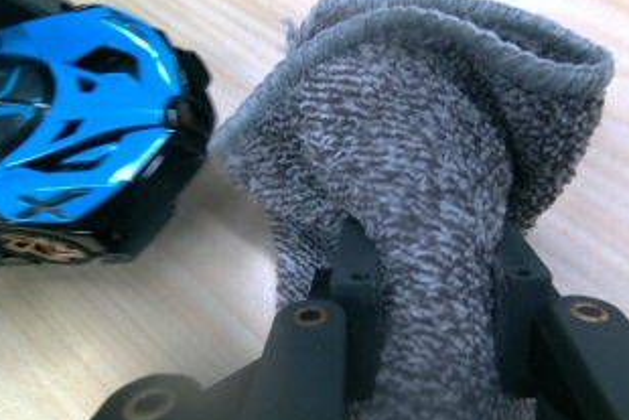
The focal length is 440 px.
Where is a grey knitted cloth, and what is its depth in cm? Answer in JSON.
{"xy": [414, 124], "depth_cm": 7.9}
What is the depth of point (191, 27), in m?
0.167
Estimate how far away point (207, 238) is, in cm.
13.1
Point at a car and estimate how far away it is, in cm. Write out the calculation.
Pixel: (84, 108)
Edges: (84, 7), (84, 260)
Apparent size = 260 - 7 = 253 px
True size ≈ 6.4 cm
Distance from the camera = focal length · true size / apparent size = 440 · 6.4 / 253 = 11.1 cm
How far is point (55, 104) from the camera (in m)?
0.105
